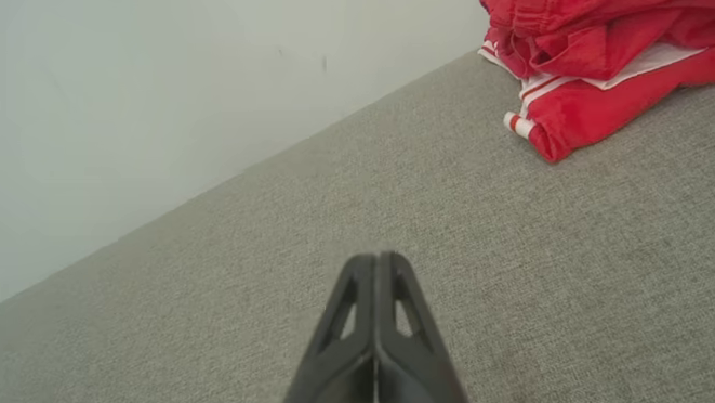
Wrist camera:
What depth would a depth sensor at the camera report for the surface at <62, 378>? I need it in inches. About 12.5 in.
Estimate the true distance between the surface at <274, 250> and the surface at <147, 258>. I need it in inches. About 5.3 in.
Tell me if the surface at <199, 105> is nearer to the camera than 10 in. True or false? False.
Depth to the surface at <57, 290>, please. I need it in inches. About 16.9 in.
In terms of distance to the camera, which is greater: the surface at <132, 92> or the surface at <274, 250>? The surface at <132, 92>.
camera to the surface at <291, 120> distance pls
I need it in inches. About 22.5 in.
